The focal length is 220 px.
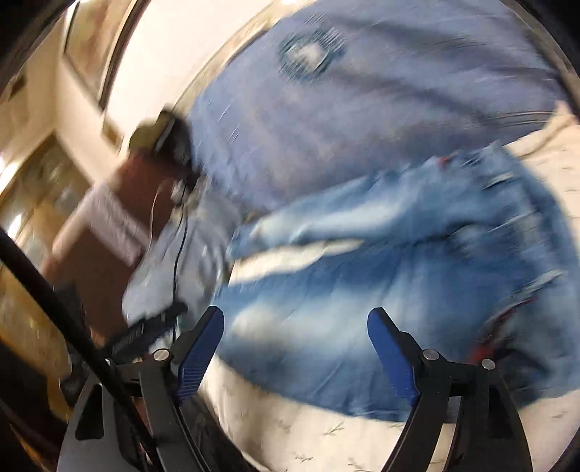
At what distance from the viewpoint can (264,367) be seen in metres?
0.251

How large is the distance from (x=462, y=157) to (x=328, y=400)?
1.168ft

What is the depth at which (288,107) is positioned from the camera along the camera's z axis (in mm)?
431

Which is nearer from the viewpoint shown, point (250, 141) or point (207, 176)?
point (250, 141)

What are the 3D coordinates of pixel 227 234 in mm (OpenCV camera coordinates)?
(-175, -31, 575)

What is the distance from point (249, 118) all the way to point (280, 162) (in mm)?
152

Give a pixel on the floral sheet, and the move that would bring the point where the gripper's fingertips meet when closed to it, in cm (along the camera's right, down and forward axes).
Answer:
(290, 428), offset (-0.5, 16.0, 5.4)

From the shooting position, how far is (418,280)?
0.668 feet

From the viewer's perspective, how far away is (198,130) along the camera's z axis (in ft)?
2.104

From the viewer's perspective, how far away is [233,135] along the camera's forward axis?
56.1 centimetres

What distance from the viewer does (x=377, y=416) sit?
15.1 cm

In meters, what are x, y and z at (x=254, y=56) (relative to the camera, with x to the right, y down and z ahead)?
(-0.097, -0.466, 0.396)

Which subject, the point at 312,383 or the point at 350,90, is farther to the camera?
the point at 350,90

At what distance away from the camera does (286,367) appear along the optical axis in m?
0.238

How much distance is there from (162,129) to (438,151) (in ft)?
3.410

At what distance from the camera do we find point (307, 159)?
47.4 centimetres

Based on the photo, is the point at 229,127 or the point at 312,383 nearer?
the point at 312,383

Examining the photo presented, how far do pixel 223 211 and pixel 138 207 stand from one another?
1.441ft
